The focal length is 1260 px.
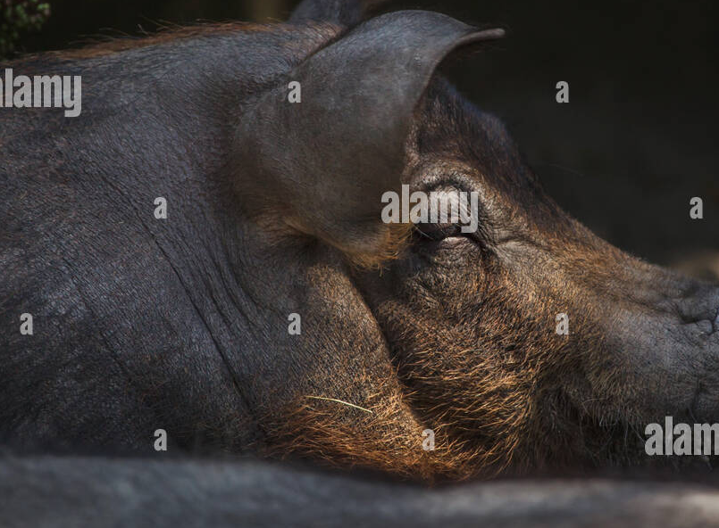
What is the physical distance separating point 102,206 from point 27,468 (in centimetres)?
94

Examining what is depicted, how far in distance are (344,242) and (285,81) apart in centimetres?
40

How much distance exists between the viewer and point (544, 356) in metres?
2.91

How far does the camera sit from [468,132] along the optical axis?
297cm

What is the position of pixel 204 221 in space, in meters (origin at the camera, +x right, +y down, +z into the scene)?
(-0.34, -0.09, 2.83)

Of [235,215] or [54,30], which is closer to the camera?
[235,215]

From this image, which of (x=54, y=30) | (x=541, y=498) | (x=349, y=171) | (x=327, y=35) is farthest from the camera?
(x=54, y=30)

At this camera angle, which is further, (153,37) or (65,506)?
(153,37)

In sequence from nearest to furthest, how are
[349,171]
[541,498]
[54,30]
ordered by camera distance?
[541,498]
[349,171]
[54,30]

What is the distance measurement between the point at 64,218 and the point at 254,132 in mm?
443

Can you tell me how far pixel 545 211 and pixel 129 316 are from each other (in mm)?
1018

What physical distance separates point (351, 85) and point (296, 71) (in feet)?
0.71

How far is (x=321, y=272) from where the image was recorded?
2839 millimetres

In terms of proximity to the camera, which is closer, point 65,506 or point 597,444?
point 65,506

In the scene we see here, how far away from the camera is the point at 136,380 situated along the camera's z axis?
2646mm

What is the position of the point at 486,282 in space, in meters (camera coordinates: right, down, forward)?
(0.29, 0.04, 2.87)

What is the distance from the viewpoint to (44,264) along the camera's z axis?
2638 mm

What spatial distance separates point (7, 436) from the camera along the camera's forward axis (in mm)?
2441

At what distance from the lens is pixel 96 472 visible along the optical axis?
1933 mm

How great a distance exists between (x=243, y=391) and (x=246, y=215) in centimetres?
39

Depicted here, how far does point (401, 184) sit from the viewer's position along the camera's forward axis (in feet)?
8.94

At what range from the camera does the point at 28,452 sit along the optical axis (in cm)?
203

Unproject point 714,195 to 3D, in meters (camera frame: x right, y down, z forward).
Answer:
(1.83, -0.35, 6.41)
